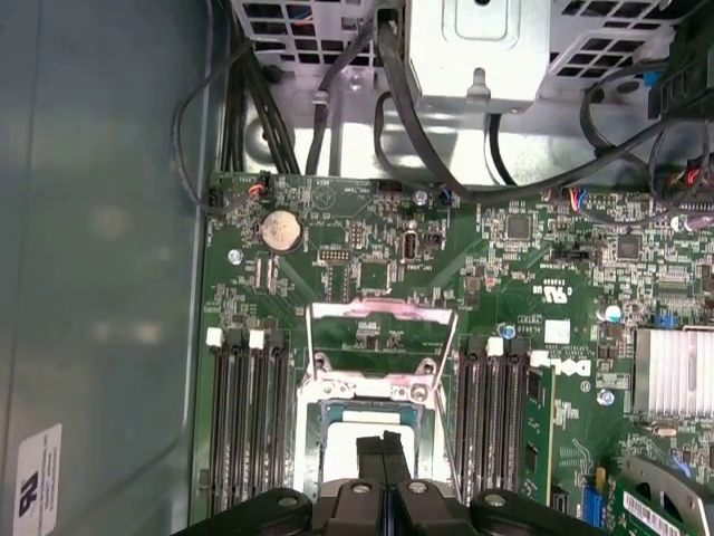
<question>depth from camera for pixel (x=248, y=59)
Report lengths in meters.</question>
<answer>0.232 meters</answer>
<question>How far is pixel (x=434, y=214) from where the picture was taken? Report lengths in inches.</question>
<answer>9.1 inches</answer>
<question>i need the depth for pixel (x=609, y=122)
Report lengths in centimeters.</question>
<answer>24.5 centimeters</answer>
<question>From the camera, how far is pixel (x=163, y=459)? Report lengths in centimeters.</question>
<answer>19.8 centimeters</answer>
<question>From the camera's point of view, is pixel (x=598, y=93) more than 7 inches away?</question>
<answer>Yes</answer>
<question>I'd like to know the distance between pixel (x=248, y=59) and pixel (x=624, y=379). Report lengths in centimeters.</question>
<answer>25.7 centimeters</answer>
